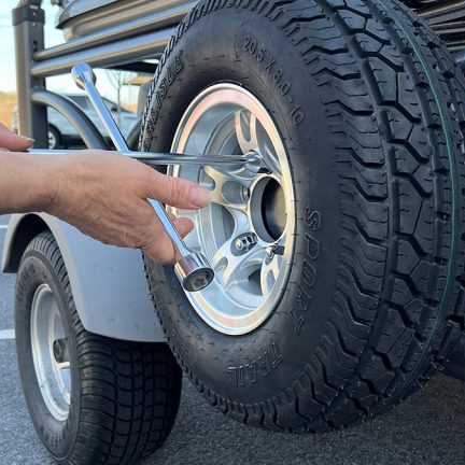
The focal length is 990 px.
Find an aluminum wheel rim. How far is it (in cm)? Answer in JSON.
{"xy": [238, 209], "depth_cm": 128.7}
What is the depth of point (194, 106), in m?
1.23
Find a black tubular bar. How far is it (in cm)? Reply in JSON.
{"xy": [107, 54], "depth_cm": 179.9}
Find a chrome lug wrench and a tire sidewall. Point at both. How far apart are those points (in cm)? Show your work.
Chrome lug wrench: pixel (185, 257), depth ≈ 109.6 cm
Tire sidewall: pixel (312, 202), depth ≈ 103.9 cm
Offset across the image ≈ 14.8 cm
Depth offset = 109.6 − 103.9 = 5.7 cm
Straight-line distance = √(offset across the image² + depth offset²) = √(14.8² + 5.7²) = 15.9 cm
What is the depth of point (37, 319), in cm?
175.8
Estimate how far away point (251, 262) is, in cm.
124.3
